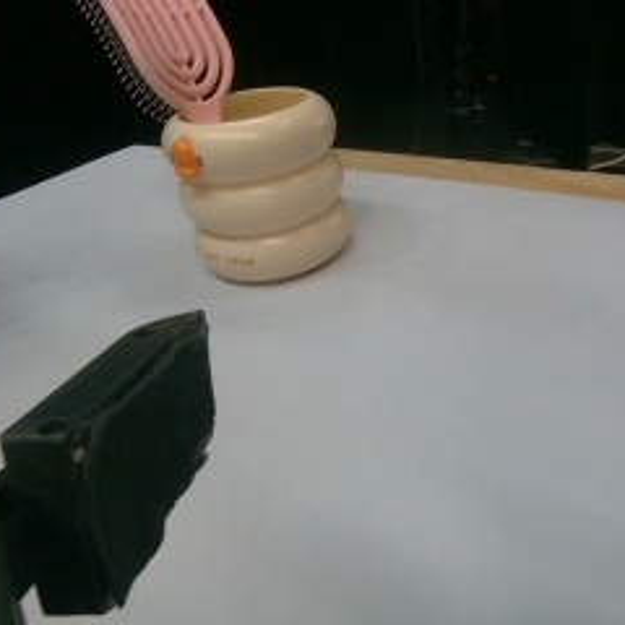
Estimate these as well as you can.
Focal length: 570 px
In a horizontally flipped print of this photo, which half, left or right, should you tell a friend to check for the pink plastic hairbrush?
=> right
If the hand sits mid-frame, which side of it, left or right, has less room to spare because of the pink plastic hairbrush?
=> left
